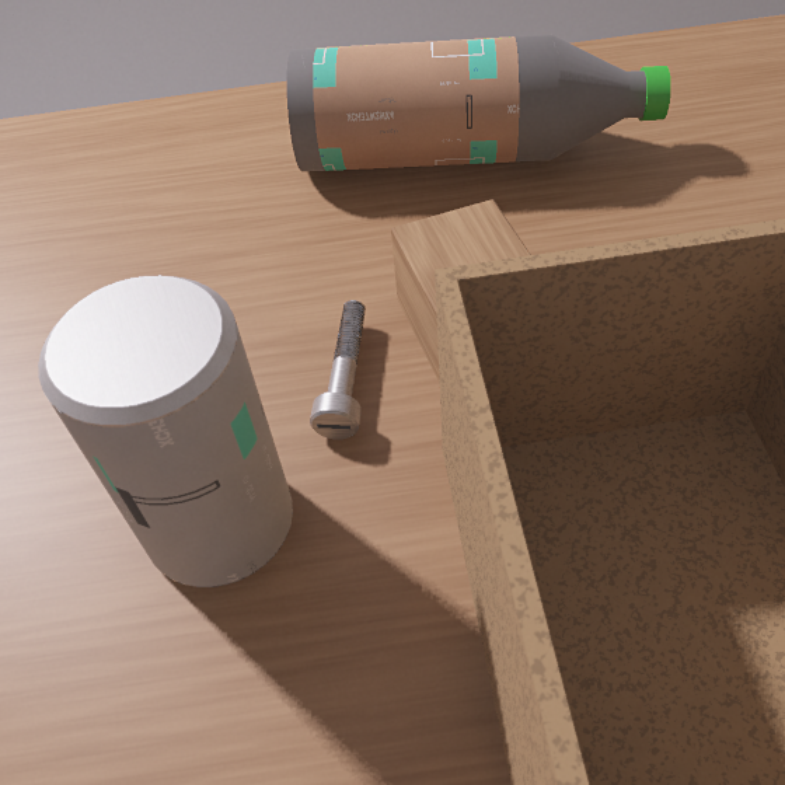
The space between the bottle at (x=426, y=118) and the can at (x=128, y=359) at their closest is 194 millimetres.
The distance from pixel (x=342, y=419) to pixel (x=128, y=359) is 129 millimetres.
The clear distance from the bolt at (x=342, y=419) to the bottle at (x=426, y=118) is 109 millimetres.
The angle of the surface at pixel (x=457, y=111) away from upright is 26°.
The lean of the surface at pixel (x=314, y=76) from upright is 65°.
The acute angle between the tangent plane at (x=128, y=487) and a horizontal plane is 90°.
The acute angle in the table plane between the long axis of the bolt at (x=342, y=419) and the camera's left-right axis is 84°.
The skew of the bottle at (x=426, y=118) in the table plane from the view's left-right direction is 1°.
